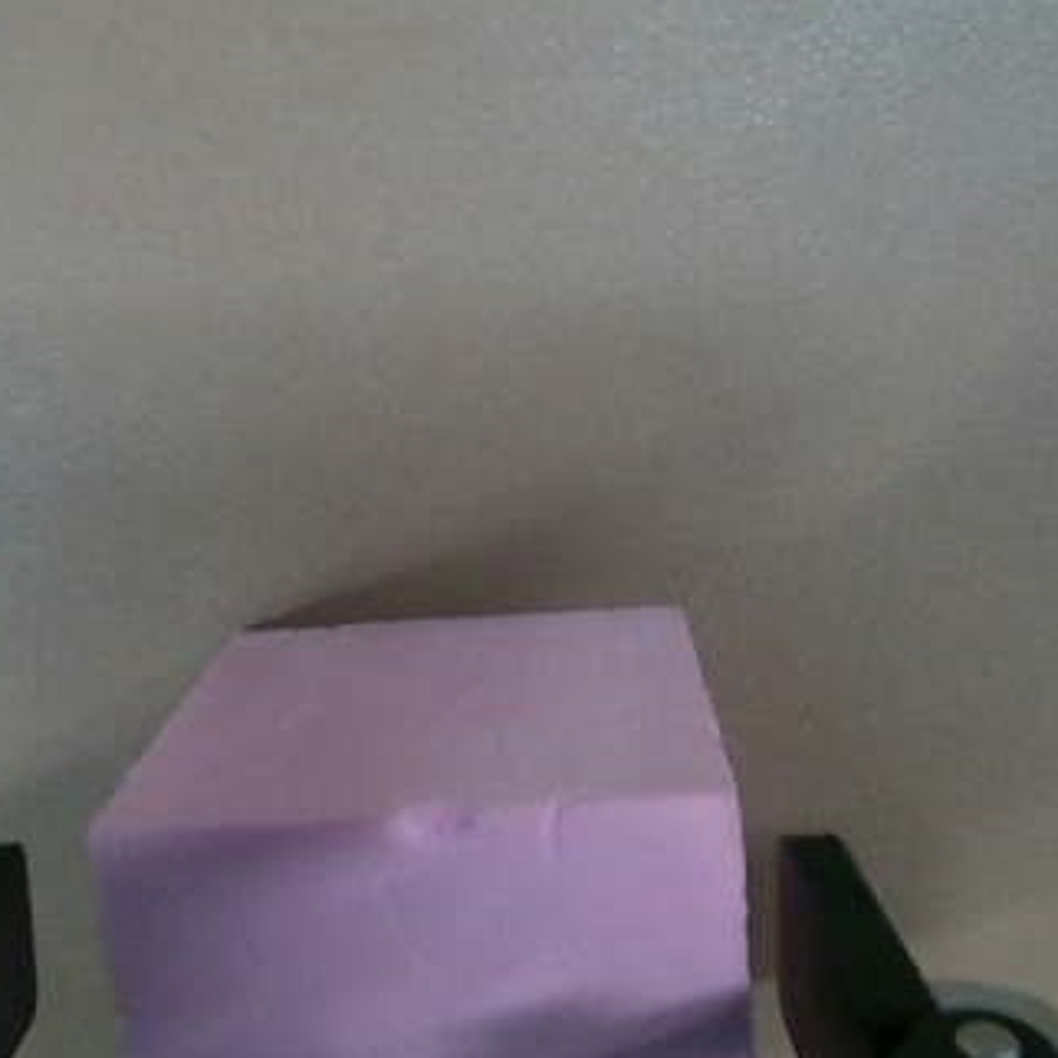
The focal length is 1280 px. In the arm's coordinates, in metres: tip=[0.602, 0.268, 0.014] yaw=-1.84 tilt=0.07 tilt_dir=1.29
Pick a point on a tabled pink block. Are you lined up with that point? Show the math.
Tabled pink block: pixel (435, 915)
Spot straight below the gripper: (406, 855)
Offset right in the picture ≈ 0.009 m
Offset up in the picture ≈ 0.018 m, ignoring height (the point only appears below the landing spot because of the viewpoint)
Picture right, in the arm's axes = (cos(yaw), sin(yaw)) = (cos(-1.84), sin(-1.84)) = (-0.266, -0.964)
Picture up, in the arm's axes = (-sin(yaw), cos(yaw)) = (0.964, -0.266)
Move = offset right × picture right + offset up × picture up = 0.009 × (-0.266, -0.964) + 0.018 × (0.964, -0.266) = (0.015, -0.013) m
Goal = tip + move = (0.602, 0.268) + (0.015, -0.013) = (0.617, 0.255) m
Length of the move = √(0.015² + (-0.013)²) = 0.01985 m
Lined up (within 0.02 m)? 0.01985 < 0.02, so yes
